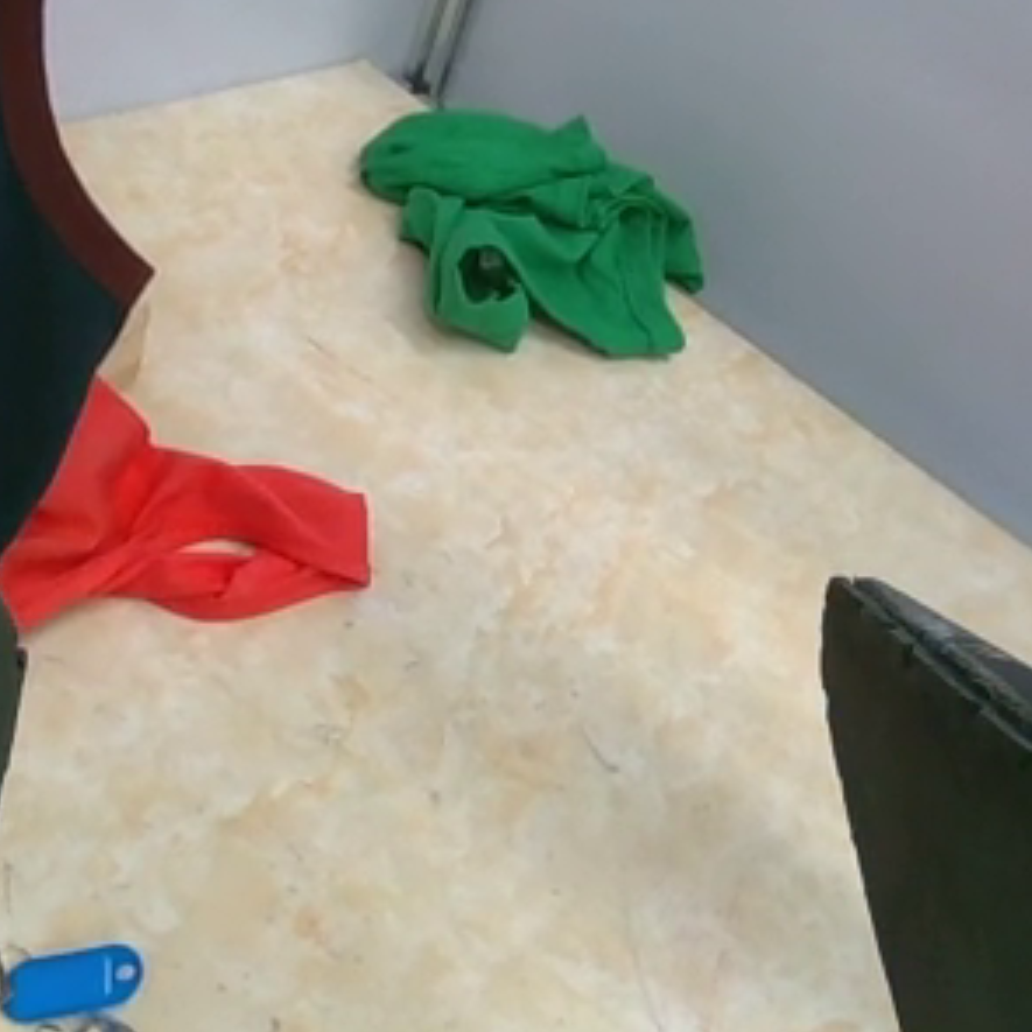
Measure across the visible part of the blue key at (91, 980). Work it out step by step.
Physical size ~ 4.5 cm
Opposite edges: (7, 994), (141, 973)
Size in the image = sqrt((141 - 7)**2 + (994 - 973)**2) = 136 px
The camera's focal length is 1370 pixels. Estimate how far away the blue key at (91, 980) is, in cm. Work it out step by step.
Distance = focal length * physical size / size in the image = 1370 * 4.5 / 136 = 45.3 cm
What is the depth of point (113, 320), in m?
0.473
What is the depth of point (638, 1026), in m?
0.515
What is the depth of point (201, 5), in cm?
89.3
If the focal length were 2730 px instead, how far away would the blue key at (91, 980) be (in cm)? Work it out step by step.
Distance = focal length * physical size / size in the image = 2730 * 4.5 / 136 = 90.3 cm
